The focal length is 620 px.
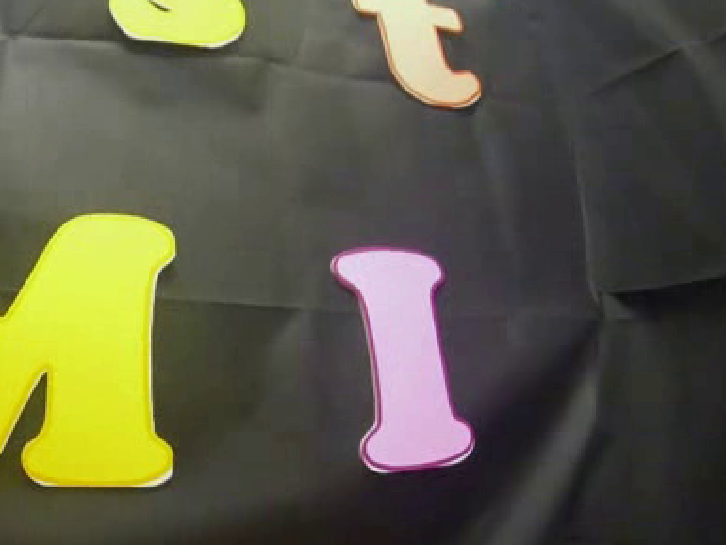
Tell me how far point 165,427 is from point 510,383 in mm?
485

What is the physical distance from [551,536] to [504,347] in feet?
1.11

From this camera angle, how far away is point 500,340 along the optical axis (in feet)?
2.70

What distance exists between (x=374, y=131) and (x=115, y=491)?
61.8cm

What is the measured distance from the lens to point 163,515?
51.8cm

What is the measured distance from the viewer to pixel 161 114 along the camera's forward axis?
2.183 feet

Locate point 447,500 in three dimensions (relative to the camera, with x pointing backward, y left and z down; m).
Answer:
(-0.732, -0.133, 0.312)

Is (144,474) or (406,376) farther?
(406,376)

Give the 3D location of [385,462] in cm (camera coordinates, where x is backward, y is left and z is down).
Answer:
(-67.8, -3.9, 24.0)

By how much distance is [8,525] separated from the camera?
43.3cm

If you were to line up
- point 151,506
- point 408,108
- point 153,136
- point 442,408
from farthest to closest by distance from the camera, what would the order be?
point 408,108 > point 442,408 > point 153,136 > point 151,506

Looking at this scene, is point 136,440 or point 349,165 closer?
point 136,440

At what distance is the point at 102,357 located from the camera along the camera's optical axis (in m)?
0.52

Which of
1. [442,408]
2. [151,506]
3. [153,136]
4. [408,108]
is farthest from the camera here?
[408,108]

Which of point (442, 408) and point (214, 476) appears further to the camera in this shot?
point (442, 408)

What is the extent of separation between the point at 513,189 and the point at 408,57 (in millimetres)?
275

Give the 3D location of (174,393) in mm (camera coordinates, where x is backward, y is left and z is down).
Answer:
(-557, 181, 134)

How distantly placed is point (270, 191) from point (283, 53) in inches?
10.34

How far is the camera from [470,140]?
3.043ft

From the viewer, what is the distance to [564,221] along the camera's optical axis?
37.87 inches

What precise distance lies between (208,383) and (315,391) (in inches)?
4.96

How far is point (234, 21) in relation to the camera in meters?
0.78

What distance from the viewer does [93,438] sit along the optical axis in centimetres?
49.7
